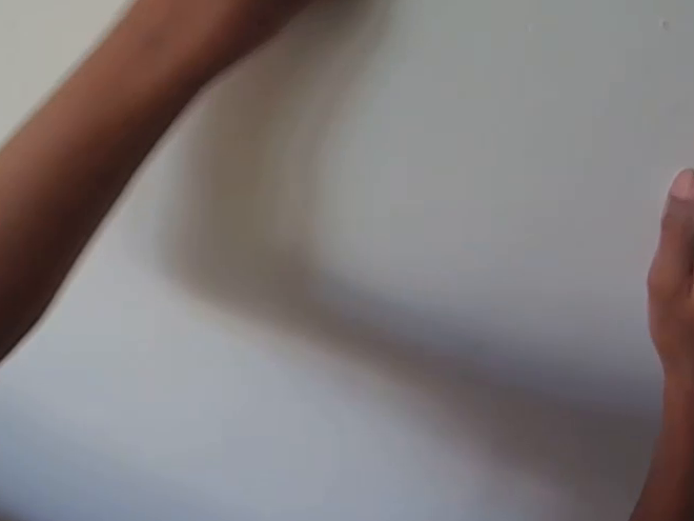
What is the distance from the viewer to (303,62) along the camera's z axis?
0.30 m

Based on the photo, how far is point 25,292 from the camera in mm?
265

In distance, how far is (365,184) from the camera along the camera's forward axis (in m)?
0.34

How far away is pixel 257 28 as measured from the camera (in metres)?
0.24

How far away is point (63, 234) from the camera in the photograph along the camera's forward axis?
0.27 meters

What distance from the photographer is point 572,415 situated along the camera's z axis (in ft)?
1.38

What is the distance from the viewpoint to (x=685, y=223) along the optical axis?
0.30m

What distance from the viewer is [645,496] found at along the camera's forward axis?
348 mm

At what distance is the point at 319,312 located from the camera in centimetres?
40.1

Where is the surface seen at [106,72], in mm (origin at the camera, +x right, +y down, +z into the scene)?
(-94, -76, 240)
